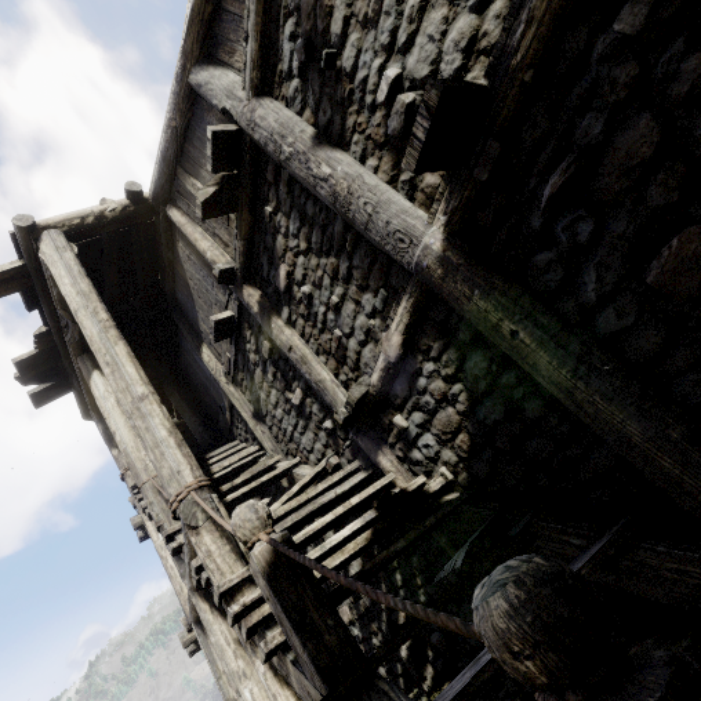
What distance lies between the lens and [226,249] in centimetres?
667

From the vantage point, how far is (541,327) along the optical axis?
2.96 metres

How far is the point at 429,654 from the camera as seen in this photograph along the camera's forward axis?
5.71 m

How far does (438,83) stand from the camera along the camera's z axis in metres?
2.64

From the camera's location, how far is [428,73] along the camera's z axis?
3.21 m

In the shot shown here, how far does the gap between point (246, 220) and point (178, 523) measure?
4.16m

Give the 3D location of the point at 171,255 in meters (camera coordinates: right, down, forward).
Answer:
(-3.45, -1.80, 8.42)

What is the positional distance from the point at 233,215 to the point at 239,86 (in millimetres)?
1627

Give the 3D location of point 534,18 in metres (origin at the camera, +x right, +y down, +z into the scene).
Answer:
(0.95, -1.72, 2.54)

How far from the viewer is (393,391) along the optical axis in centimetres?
456

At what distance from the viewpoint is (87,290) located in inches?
234

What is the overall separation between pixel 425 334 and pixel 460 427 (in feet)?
2.91

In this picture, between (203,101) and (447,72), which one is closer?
(447,72)

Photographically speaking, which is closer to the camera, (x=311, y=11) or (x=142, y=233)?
(x=311, y=11)

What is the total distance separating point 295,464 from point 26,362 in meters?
5.64

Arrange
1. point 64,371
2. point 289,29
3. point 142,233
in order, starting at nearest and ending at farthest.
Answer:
point 289,29 → point 142,233 → point 64,371

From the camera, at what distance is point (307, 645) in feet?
7.87

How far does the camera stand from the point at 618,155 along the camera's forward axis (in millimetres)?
2486

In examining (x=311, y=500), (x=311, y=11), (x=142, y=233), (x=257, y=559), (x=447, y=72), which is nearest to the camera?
(x=257, y=559)

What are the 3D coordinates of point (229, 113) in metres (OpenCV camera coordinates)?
(-1.46, -2.82, 5.43)

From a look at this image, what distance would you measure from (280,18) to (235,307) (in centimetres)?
374

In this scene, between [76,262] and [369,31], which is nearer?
[369,31]

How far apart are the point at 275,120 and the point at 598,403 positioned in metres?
3.87
